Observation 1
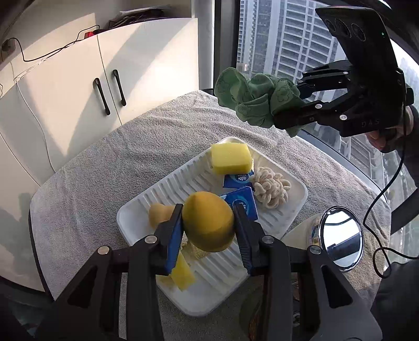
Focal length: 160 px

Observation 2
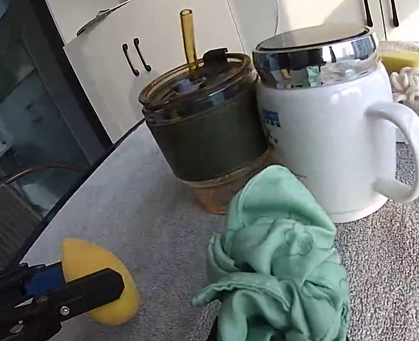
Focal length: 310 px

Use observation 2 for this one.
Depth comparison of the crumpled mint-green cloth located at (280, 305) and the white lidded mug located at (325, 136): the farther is the white lidded mug.
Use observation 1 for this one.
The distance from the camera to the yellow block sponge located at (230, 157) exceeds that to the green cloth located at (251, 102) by 12.5 cm.
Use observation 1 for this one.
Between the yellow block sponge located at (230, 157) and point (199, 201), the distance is 17.0 cm.
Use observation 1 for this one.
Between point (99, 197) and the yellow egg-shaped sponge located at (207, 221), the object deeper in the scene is point (99, 197).
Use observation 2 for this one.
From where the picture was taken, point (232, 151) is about 21.3 cm away.
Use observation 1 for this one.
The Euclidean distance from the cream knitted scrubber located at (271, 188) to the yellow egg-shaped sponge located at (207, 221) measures 17.4 cm.
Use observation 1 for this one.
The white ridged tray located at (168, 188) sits 26.7 cm from the camera.
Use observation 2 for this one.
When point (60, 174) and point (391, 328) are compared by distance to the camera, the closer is point (391, 328).
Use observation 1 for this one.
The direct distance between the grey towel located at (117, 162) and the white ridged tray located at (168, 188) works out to 15.4 cm.
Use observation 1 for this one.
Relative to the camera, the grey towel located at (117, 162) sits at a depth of 32.3 cm.
